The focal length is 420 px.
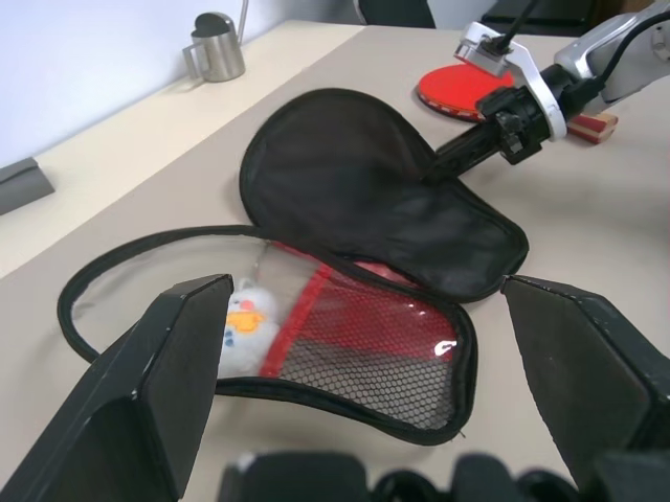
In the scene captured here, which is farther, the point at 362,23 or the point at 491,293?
the point at 362,23

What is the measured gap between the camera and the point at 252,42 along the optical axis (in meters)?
0.799

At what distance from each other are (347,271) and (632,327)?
249 millimetres

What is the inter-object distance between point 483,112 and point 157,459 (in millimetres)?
340

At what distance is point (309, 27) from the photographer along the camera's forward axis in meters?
0.823

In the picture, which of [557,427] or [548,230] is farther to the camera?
[548,230]

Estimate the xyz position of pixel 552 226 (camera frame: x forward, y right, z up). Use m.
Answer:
(0.345, 0.184, 0.023)

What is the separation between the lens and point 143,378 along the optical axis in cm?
6.1

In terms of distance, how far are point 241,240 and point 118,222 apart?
14.6 centimetres

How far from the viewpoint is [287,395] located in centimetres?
23.4

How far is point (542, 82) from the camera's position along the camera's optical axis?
0.989 feet

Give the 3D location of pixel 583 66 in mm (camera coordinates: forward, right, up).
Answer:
(299, 184, 139)

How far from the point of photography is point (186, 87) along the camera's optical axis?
68.2 centimetres

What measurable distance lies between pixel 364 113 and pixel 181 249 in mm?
231

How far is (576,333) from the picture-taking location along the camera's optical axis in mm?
75

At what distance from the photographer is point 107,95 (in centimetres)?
65.9

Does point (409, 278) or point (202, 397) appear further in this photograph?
point (409, 278)

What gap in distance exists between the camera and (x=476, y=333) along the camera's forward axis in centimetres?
28.1

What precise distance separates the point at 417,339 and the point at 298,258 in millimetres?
127

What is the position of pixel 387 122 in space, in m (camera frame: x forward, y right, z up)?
(0.427, 0.056, 0.137)

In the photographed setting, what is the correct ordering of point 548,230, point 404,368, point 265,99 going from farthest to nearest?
point 265,99 > point 548,230 > point 404,368

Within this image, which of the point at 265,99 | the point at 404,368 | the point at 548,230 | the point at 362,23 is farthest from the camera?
the point at 362,23

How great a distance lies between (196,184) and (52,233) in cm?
15.9
